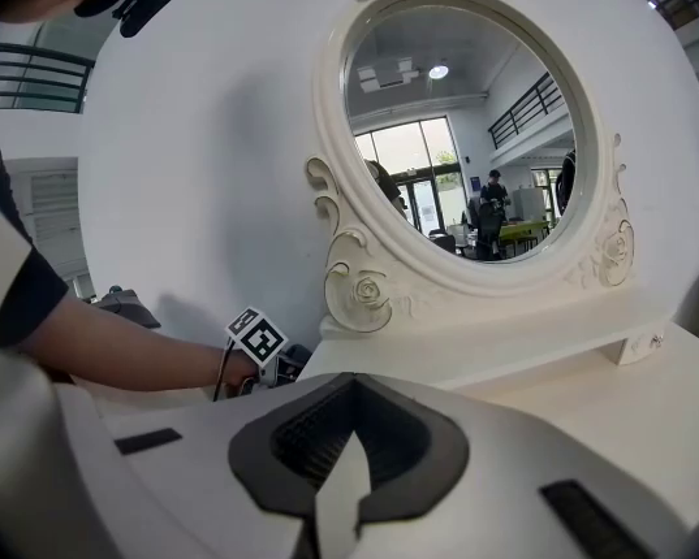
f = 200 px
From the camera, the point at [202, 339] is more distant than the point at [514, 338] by 28.2 centimetres.
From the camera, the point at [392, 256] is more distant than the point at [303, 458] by 23.9 centimetres.
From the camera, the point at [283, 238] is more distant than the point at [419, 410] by 31.0 centimetres.
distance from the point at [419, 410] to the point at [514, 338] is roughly 29.5 centimetres
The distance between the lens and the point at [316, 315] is 40.9 centimetres.
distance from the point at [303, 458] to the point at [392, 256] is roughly 27.7 centimetres
